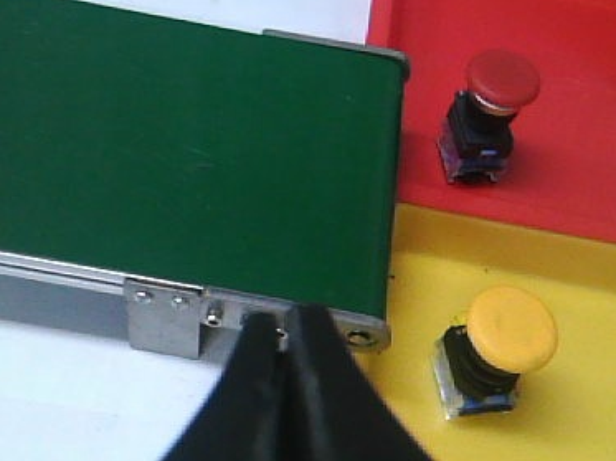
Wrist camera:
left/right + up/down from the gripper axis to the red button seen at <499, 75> 0.104 m right, then 0.038 m down
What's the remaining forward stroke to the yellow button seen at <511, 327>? 0.192 m
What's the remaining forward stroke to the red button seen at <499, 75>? 0.302 m
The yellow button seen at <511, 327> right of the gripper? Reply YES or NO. YES
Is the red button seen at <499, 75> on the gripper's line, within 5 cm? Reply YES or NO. NO
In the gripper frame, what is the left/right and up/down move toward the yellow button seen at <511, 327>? 0.089 m right, then 0.115 m down
